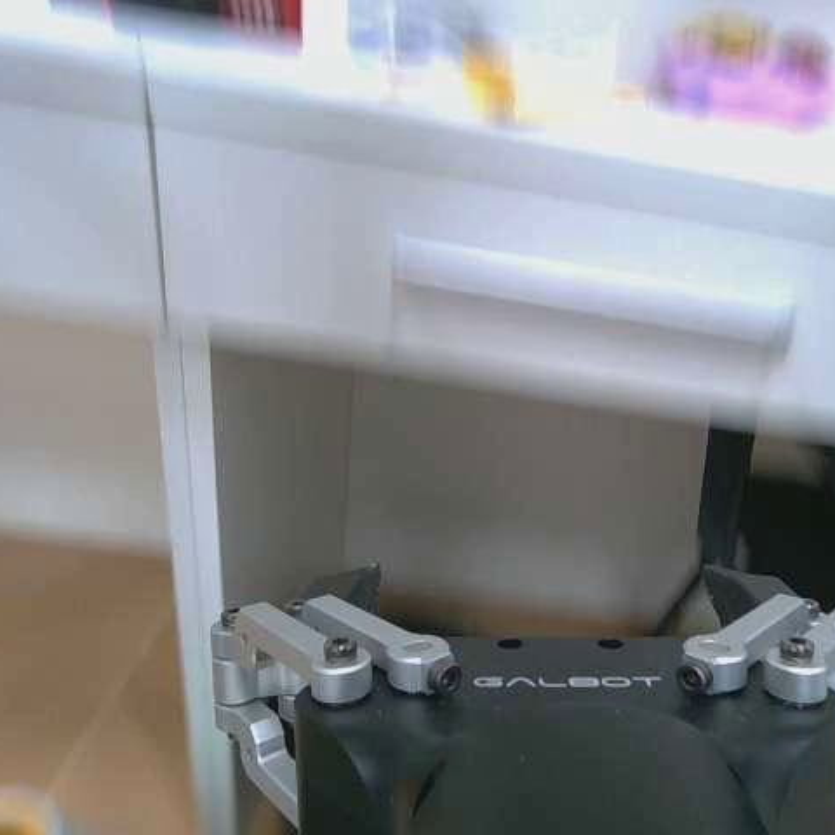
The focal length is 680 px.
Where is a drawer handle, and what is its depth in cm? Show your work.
Position in the image: (597, 286)
Edge pixels: (397, 265), (790, 321)
Apparent size = sqrt((790 - 397)^2 + (321 - 265)^2) = 397 px
Actual size: about 21.9 cm
Distance = focal length * actual size / apparent size = 680 * 21.9 / 397 = 37.5 cm
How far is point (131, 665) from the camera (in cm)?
92.1
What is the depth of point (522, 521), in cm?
102.9
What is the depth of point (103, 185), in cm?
36.2
